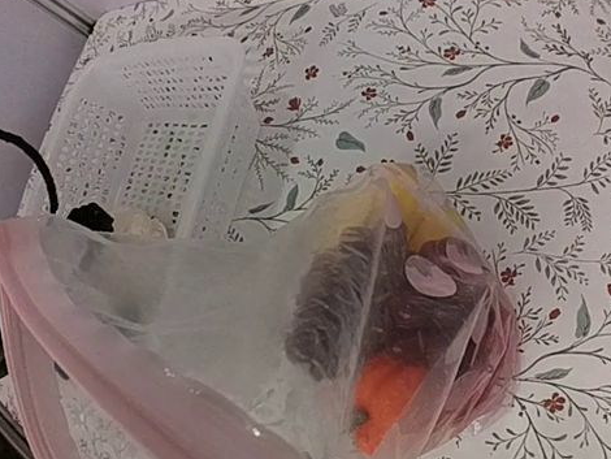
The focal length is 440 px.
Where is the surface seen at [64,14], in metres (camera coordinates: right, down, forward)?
(-0.452, -0.408, 0.685)

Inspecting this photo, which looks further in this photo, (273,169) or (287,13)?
(287,13)

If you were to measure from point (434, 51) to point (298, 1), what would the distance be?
0.19 metres

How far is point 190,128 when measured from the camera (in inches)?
19.78

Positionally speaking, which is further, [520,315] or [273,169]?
[273,169]

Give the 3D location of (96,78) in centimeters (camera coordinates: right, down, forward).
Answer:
(-25.6, -18.7, 48.4)

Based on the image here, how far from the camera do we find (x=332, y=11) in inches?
18.09

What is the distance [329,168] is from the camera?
1.348ft

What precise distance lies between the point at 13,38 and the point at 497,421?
888 mm

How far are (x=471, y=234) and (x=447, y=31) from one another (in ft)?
0.68

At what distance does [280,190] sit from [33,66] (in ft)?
1.95

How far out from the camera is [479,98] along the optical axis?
36.4 cm

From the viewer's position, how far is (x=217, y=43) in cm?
38.7

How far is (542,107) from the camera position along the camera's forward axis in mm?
337

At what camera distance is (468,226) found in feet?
1.12

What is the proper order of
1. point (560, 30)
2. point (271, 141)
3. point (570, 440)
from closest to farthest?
point (570, 440)
point (560, 30)
point (271, 141)

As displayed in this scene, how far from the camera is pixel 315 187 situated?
1.353 feet

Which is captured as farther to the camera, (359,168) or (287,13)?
(287,13)

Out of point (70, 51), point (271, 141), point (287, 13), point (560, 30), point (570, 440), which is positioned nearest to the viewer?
point (570, 440)

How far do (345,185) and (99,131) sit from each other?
32.8 cm

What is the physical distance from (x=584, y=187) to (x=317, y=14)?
337 mm

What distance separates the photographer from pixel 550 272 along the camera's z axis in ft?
1.00

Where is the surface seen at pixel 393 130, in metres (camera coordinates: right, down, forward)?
(0.080, -0.090, 0.392)
